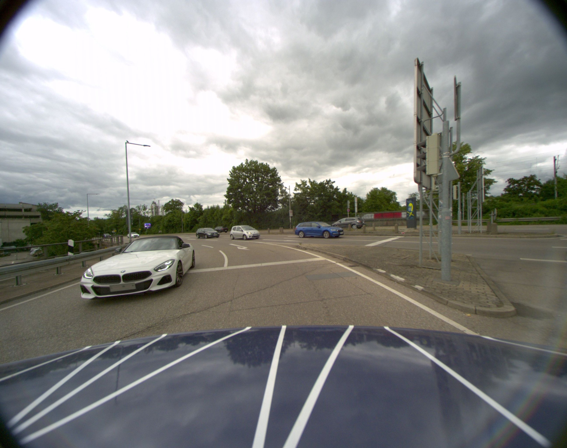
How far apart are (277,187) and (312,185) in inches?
327

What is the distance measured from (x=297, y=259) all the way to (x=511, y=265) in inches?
262

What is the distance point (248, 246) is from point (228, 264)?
627cm

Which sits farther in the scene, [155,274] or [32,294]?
[32,294]

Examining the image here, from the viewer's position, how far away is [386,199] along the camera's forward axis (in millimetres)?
54902

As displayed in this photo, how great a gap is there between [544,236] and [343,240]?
33.6ft

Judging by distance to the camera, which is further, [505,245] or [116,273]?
[505,245]

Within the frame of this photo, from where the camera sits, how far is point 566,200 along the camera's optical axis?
19.1 metres

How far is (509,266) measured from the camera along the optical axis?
5864 mm

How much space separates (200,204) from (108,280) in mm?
67010

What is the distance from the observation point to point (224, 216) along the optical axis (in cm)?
5263

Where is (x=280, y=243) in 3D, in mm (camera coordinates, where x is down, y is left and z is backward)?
(1287, 338, -14586)

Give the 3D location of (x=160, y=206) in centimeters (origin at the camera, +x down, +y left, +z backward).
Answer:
(-756, 4809, -7714)

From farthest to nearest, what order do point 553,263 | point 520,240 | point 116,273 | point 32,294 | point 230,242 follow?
1. point 230,242
2. point 520,240
3. point 553,263
4. point 32,294
5. point 116,273

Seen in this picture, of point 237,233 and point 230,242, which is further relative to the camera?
point 237,233

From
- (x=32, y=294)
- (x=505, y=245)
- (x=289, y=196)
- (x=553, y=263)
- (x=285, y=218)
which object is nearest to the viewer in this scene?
(x=32, y=294)

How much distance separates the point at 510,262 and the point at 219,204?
63531 mm

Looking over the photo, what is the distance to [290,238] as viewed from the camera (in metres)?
18.3

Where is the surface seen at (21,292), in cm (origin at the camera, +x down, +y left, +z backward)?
(185, 732, -554)

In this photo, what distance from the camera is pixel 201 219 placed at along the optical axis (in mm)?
60063

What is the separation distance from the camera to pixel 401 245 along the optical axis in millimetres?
10604

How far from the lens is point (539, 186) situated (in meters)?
33.1

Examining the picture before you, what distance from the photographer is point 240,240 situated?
2065cm
